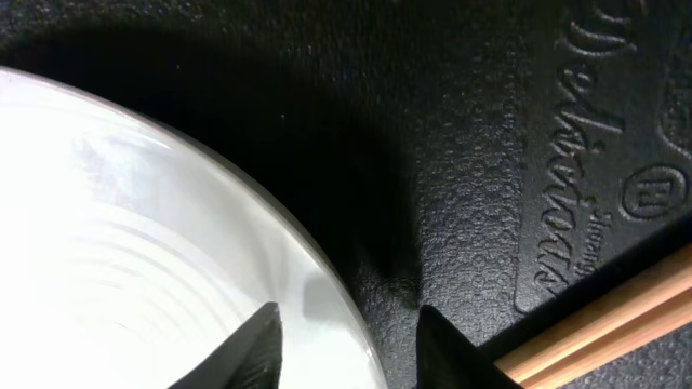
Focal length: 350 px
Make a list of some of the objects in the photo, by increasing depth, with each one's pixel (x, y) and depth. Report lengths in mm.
wooden chopstick: [675, 312], 90 mm
wooden chopstick: [643, 297], 92 mm
white plate: [131, 251], 97 mm

